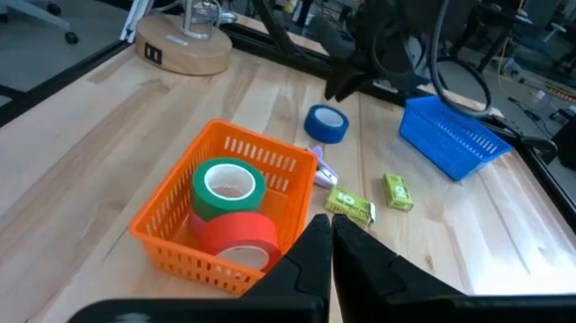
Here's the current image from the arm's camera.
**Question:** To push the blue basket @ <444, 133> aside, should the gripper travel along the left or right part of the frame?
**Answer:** right

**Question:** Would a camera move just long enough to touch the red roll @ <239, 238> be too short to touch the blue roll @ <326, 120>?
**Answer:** yes

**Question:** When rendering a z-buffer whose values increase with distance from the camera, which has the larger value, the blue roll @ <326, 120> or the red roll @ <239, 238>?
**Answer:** the blue roll

